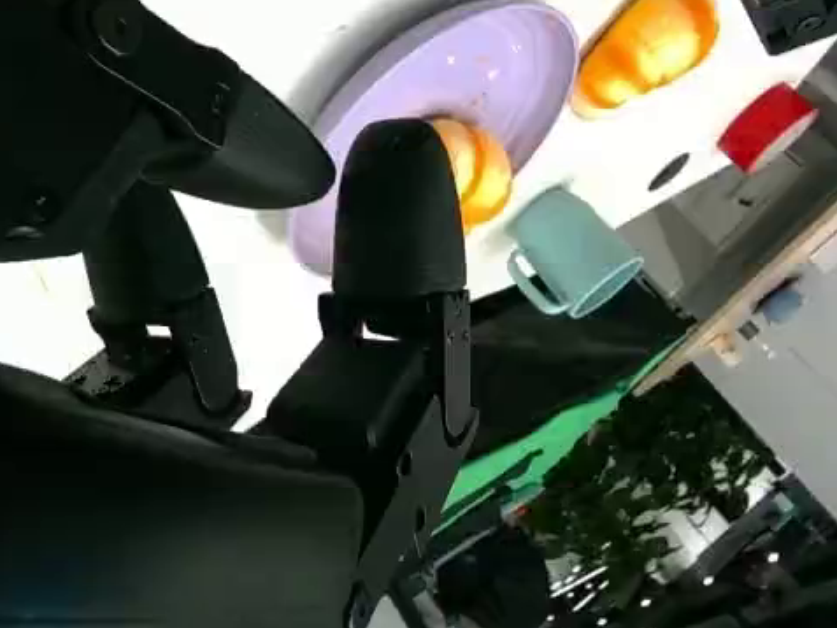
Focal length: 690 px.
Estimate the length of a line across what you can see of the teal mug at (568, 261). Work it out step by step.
Real size ≈ 11.5 cm
Edges: (520, 213), (608, 301)
Size in pixels = √((608 − 520)² + (301 − 213)²) = 124 px
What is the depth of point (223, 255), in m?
0.384
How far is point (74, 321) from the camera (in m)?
0.354
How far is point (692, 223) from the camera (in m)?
1.957
